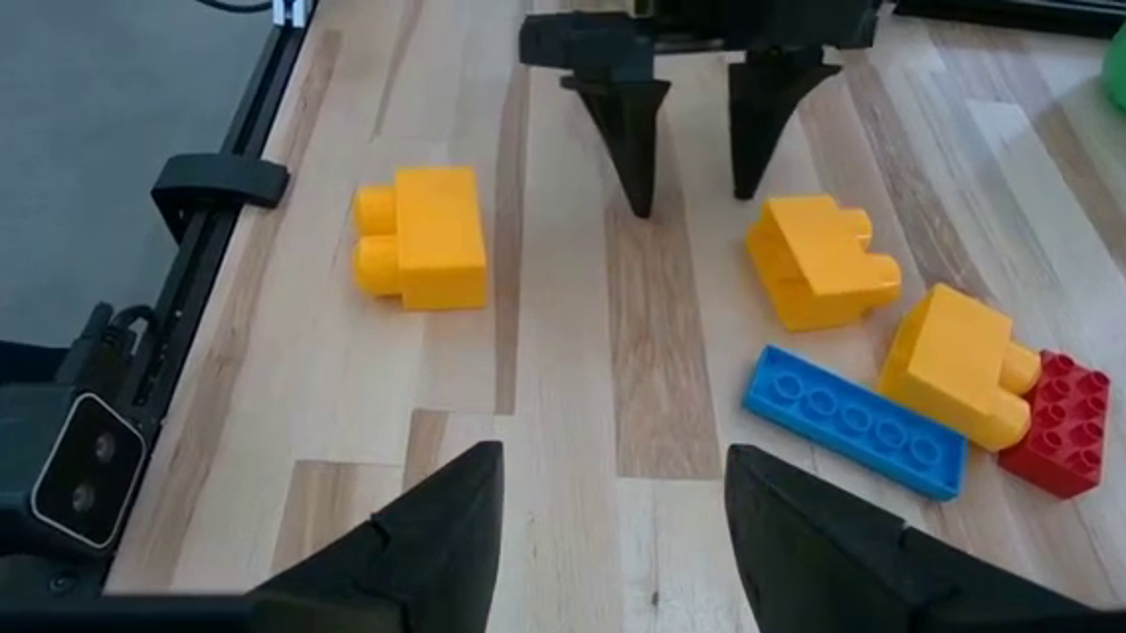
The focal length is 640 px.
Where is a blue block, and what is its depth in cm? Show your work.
Pixel: (800, 396)
Opposite edges: (754, 374), (963, 474)
Size in the image = sqrt((963 - 754)^2 + (474 - 374)^2) = 232 px
Physical size: about 9.7 cm
Depth = focal length * physical size / size in the image = 640 * 9.7 / 232 = 26.8 cm
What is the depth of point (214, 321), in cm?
28.8
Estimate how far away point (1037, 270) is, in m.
0.370
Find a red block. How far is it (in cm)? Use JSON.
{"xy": [1055, 457], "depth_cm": 27.8}
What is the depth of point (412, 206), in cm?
29.5
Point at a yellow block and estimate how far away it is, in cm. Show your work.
Pixel: (422, 244)
Opposite edges: (420, 169), (420, 309)
Size in the image = 309 - 169 = 140 px
Physical size: about 6.8 cm
Depth = focal length * physical size / size in the image = 640 * 6.8 / 140 = 31.1 cm
